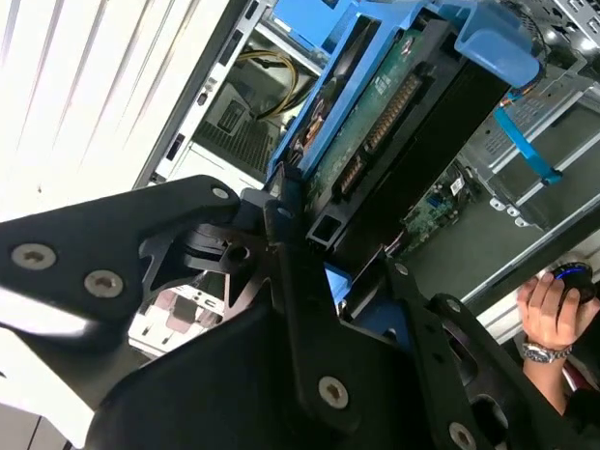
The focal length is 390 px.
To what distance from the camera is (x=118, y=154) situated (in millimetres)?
500

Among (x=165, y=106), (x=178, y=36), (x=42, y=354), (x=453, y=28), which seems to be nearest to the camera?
(x=42, y=354)

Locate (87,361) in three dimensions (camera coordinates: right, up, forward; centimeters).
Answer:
(-3.5, -2.3, 6.3)

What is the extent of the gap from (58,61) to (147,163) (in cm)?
24.0

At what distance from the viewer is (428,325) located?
95mm

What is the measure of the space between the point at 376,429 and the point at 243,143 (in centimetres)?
33.8

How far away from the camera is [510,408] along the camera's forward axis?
0.300ft

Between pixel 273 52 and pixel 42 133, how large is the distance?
1.084 ft

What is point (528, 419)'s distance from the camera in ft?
0.279

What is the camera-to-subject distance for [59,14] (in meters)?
0.411

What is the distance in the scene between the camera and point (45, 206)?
21.64 inches

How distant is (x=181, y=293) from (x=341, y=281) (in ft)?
1.019

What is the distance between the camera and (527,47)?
0.089 meters

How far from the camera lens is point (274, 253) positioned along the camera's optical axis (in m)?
0.095

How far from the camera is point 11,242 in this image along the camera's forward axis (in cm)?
6.5

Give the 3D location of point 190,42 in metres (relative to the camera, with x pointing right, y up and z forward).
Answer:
(-0.081, 0.135, 0.281)

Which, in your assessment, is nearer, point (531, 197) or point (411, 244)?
point (531, 197)

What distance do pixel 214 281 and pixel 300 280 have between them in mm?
348

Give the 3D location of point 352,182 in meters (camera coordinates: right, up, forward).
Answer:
(0.015, 0.012, 0.113)

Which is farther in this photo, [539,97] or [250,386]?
[539,97]

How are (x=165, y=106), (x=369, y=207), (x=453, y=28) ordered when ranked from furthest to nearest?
(x=165, y=106) → (x=369, y=207) → (x=453, y=28)

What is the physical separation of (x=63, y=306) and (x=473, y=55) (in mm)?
100
